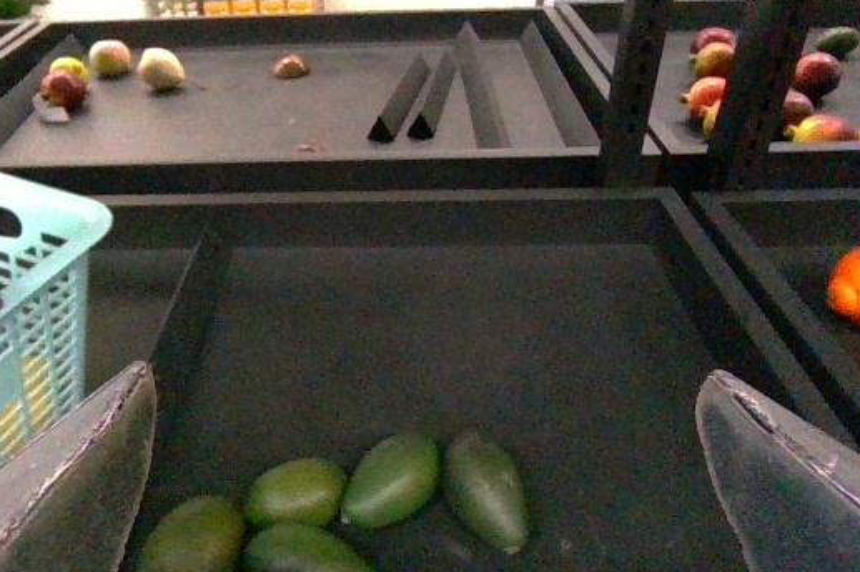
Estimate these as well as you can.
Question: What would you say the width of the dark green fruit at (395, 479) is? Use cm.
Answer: Approx. 7.0 centimeters

